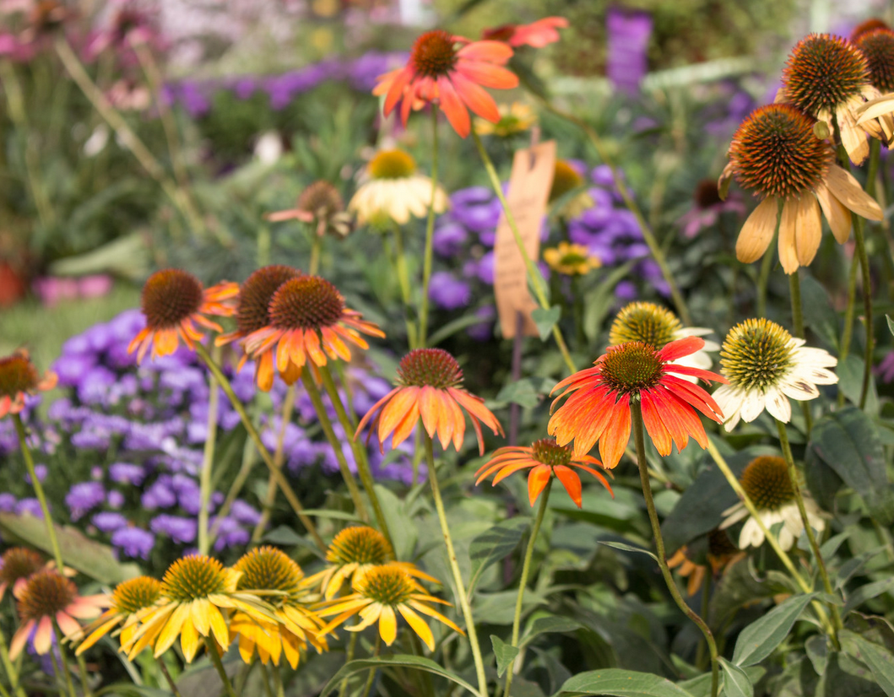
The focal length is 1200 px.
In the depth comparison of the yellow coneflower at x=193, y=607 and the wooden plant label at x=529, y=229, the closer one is the yellow coneflower.
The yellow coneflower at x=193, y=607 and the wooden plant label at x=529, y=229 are 364 mm apart.
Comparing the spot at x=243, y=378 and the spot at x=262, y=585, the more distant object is the spot at x=243, y=378.
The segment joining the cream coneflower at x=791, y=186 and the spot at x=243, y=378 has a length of 561 mm.
